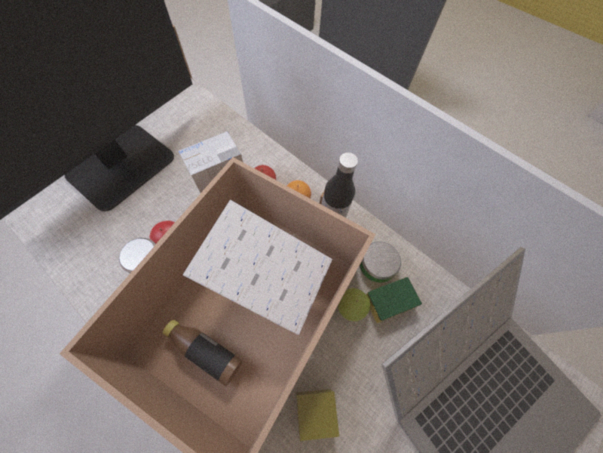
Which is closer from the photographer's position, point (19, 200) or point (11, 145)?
point (11, 145)

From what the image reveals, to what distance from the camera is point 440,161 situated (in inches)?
28.87

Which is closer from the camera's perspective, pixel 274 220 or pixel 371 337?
pixel 371 337

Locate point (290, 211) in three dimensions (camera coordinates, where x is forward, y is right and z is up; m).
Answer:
(0.600, -0.022, 0.031)

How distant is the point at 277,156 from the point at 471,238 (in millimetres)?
583

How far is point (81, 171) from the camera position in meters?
0.727

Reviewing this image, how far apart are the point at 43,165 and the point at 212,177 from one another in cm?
34.0

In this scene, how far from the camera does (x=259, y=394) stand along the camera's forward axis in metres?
0.549

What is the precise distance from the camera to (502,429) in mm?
531

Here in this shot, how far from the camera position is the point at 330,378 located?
1.860 ft

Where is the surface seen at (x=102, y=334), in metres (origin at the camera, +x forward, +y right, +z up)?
(0.467, -0.310, -0.168)

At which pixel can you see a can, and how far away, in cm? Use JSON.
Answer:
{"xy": [381, 262], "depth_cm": 63.1}

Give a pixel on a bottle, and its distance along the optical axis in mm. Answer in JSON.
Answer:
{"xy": [203, 352], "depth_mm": 529}

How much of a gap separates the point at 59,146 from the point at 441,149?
2.693ft

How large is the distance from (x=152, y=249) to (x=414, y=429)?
0.545 meters

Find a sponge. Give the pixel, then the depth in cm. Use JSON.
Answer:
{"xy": [393, 300], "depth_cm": 59.5}

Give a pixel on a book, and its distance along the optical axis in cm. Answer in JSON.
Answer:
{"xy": [259, 267], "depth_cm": 50.5}

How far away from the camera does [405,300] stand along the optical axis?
596 mm

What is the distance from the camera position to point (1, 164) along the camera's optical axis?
537mm

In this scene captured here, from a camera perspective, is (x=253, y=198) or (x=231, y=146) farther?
(x=253, y=198)

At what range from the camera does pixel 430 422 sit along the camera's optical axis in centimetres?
53.2
